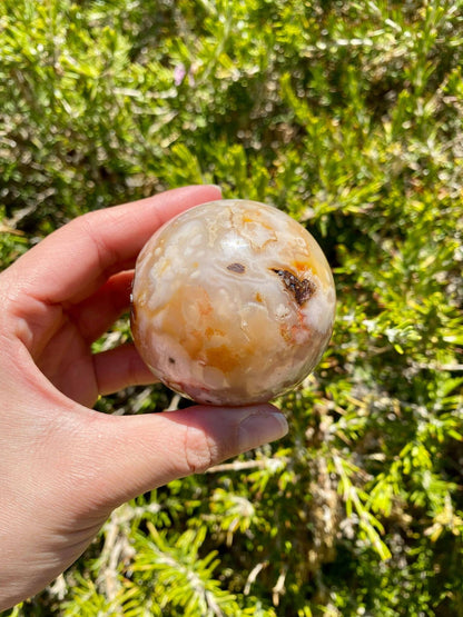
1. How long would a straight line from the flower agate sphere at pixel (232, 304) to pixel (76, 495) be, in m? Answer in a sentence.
The real-world distance between the flower agate sphere at pixel (232, 304) and pixel (76, 495) is approximately 0.08 m.
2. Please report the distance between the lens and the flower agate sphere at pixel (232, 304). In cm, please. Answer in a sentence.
The flower agate sphere at pixel (232, 304) sits 26 cm from the camera.
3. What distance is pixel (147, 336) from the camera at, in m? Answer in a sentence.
Seen from the camera, pixel (147, 336) lies at a depth of 0.27 m.
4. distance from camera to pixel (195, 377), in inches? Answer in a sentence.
Pixel (195, 377) lies at roughly 10 in from the camera.
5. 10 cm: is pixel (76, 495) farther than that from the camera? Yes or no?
Yes.
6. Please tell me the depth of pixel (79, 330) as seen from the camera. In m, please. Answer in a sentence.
Measured from the camera, pixel (79, 330) is 0.36 m away.
